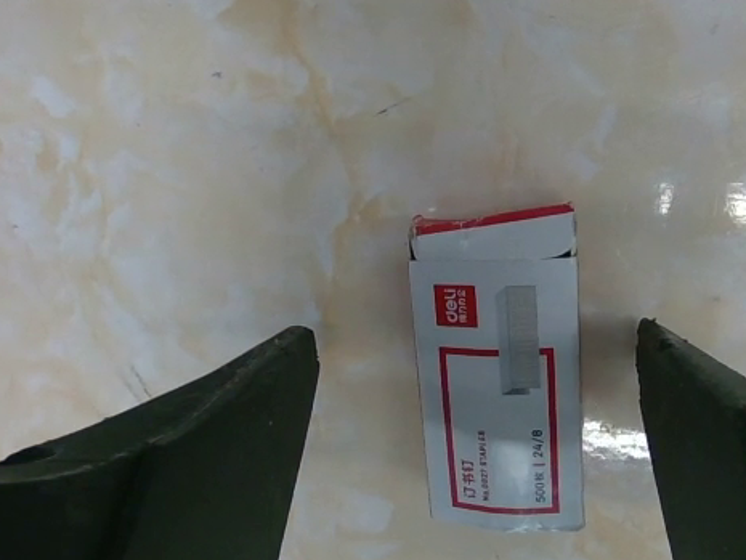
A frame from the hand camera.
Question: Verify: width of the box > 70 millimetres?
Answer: No

